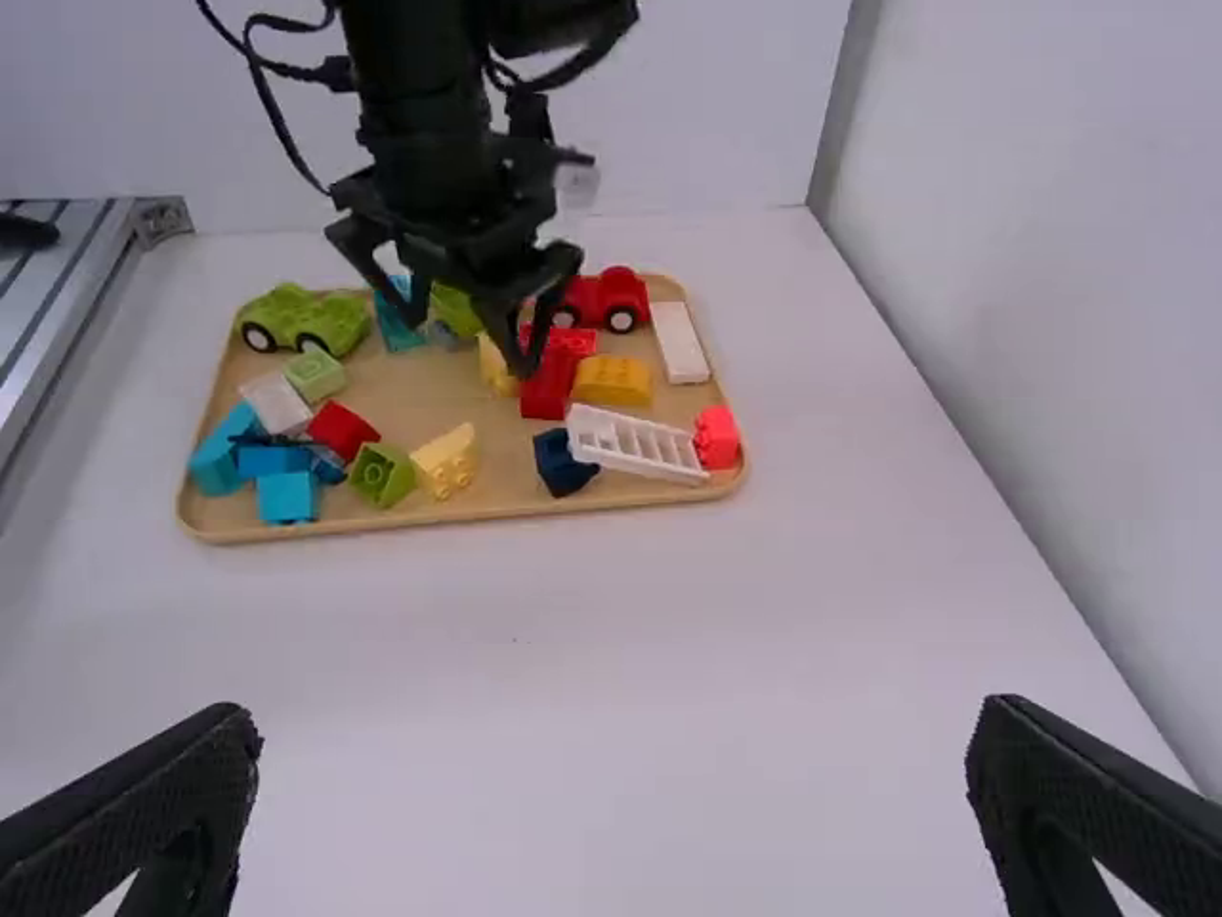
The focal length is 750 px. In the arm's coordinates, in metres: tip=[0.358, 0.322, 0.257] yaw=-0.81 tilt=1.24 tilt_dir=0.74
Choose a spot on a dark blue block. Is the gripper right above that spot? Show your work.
Dark blue block: at (562, 472)
Going straight down, the gripper lands: below the picture
Gap right in the picture ≈ -0.022 m
Gap up in the picture ≈ 0.301 m
Picture right, in the arm's axes = (cos(yaw), sin(yaw)) = (cos(-0.81), sin(-0.81)) = (0.689, -0.724)
Picture up, in the arm's axes = (-sin(yaw), cos(yaw)) = (0.724, 0.689)
Move = gap right × picture right + gap up × picture up = -0.022 × (0.689, -0.724) + 0.301 × (0.724, 0.689) = (0.203, 0.223) m
Target = tip + move = (0.358, 0.322) + (0.203, 0.223) = (0.561, 0.545) m
Distance to move = √(0.203² + 0.223²) = 0.302 m
Lined up (within 0.02 m)? 0.302 ≥ 0.02, so no
